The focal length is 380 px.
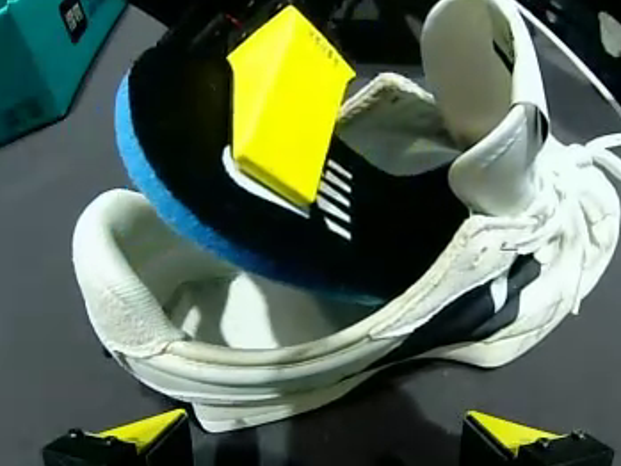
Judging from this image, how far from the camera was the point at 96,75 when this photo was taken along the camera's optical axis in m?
0.350

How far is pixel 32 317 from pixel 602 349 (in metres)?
0.384

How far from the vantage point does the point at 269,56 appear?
0.073m

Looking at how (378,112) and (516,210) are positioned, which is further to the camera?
(378,112)

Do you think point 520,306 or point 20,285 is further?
point 20,285

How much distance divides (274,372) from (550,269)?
0.134m

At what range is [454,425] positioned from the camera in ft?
0.546

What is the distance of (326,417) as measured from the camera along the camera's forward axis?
6.82 inches

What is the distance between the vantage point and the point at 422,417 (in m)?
0.170

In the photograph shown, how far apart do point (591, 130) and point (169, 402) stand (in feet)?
1.413

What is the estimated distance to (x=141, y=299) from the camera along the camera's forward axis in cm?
9.4

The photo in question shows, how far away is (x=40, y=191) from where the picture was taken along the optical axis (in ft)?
0.861

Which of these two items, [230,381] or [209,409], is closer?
[230,381]

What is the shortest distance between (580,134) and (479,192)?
1.027ft

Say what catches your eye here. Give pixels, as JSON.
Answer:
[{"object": "shoe", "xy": [374, 287]}]

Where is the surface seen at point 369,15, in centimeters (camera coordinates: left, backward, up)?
(-6.4, -39.6, 26.6)

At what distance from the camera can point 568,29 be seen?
6.911ft

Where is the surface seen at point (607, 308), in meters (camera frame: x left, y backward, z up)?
(-0.205, -0.196, -0.046)
